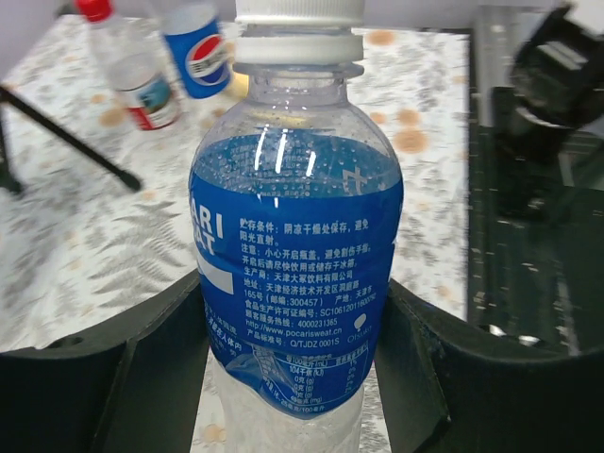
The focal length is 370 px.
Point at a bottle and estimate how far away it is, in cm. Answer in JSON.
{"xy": [130, 68], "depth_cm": 39.2}
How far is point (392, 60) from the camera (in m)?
0.530
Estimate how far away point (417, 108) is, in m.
0.476
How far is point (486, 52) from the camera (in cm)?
52.3
